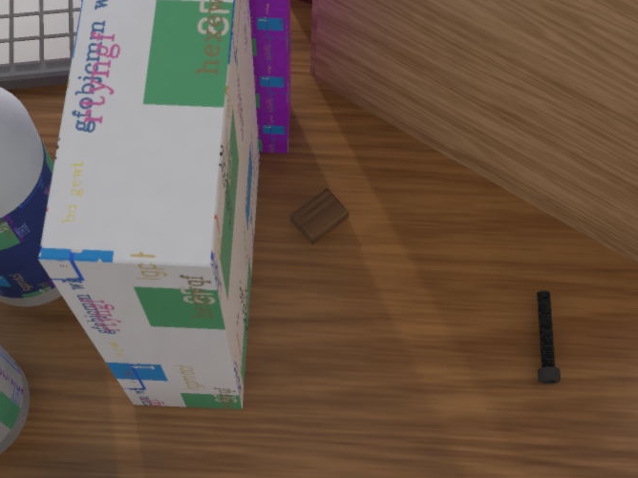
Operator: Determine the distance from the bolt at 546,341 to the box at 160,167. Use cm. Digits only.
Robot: 28.4
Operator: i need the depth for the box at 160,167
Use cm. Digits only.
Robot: 34.3
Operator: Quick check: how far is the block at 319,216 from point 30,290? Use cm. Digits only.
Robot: 17.1
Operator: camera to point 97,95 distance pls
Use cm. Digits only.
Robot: 35.4
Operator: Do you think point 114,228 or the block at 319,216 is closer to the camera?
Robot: point 114,228
